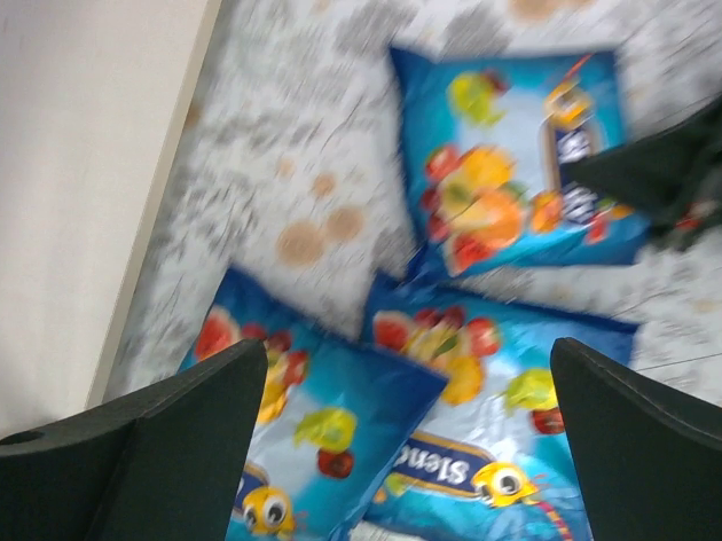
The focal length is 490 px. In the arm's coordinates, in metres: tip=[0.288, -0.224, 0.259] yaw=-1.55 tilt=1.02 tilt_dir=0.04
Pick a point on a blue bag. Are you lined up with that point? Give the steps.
Blue bag: pixel (350, 398)
Where the gripper would land if it went straight down: (426, 348)
Offset right in the picture ≈ -0.053 m
Offset up in the picture ≈ -0.034 m
Picture right, in the arm's axes = (cos(yaw), sin(yaw)) = (cos(-1.55), sin(-1.55)) = (0.021, -1.000)
Picture up, in the arm's axes = (-sin(yaw), cos(yaw)) = (1.000, 0.021)
Move = offset right × picture right + offset up × picture up = -0.053 × (0.021, -1.000) + (-0.034) × (1.000, 0.021) = (-0.035, 0.052) m
Target = tip + move = (0.288, -0.224) + (-0.035, 0.052) = (0.253, -0.172) m
Length of the move = √((-0.035)² + 0.052²) = 0.063 m
Lined up (within 0.02 m)? 0.063 ≥ 0.02, so no
